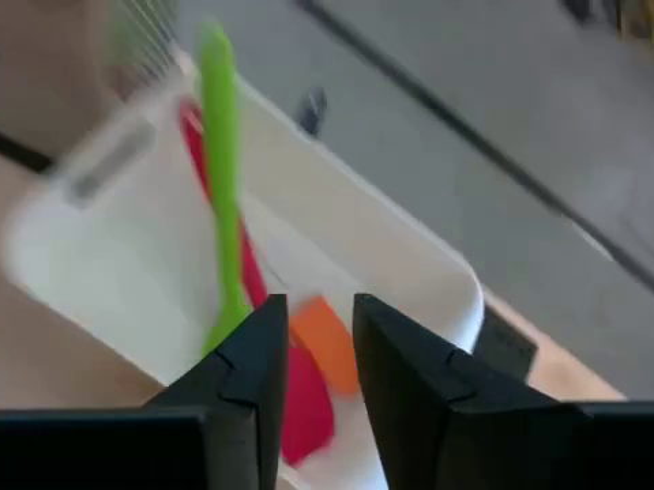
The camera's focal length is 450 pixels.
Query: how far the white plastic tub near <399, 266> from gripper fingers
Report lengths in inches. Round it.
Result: 6 inches
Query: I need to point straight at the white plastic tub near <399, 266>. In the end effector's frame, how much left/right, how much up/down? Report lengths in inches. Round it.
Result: right: 2 inches; down: 2 inches
